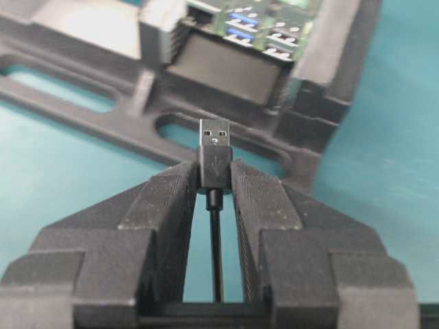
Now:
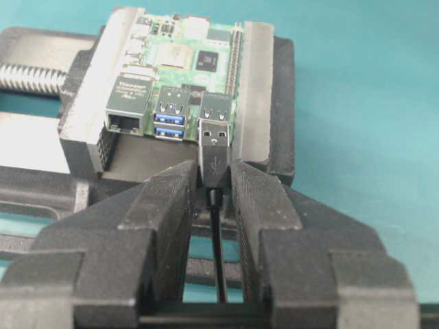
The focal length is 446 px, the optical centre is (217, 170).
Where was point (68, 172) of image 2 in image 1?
[137, 57]
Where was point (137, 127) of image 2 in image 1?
[211, 24]
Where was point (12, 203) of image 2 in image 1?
[82, 76]
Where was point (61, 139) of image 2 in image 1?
[139, 21]
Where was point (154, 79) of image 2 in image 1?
out of view
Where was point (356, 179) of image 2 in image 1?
[413, 135]
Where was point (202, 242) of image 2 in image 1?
[246, 155]
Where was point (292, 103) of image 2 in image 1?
[369, 38]
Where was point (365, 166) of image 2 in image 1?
[426, 125]
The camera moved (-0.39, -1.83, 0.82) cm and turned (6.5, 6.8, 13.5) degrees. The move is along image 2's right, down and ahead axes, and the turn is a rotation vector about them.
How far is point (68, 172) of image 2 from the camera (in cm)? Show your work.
Match in image 1: (137, 57)
Lens distortion: small
Without the rotation = (137, 57) rotated by (-6.5, -6.8, -13.5) degrees = (65, 135)
Shift in y = 135 − 172 = -37 px
Pixels from centre = 135 − 170 = -35 px
Depth = (focal length × move down − pixels from centre × move ahead) ÷ shift = (446 × (-1.83) − (-35) × 0.82) ÷ (-37) = (-816.18 − (-28.7)) ÷ (-37) = -787.48 ÷ (-37) = 21.3 cm
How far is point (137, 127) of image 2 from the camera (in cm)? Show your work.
Match in image 1: (211, 24)
Lens distortion: small
Without the rotation = (211, 24) rotated by (-6.5, -6.8, -13.5) degrees = (131, 88)
Shift in y = 88 − 127 = -39 px
Pixels from centre = 88 − 170 = -82 px
Depth = (focal length × move down − pixels from centre × move ahead) ÷ shift = (446 × (-1.83) − (-82) × 0.82) ÷ (-39) = (-816.18 − (-67.24)) ÷ (-39) = -748.94 ÷ (-39) = 19.2 cm
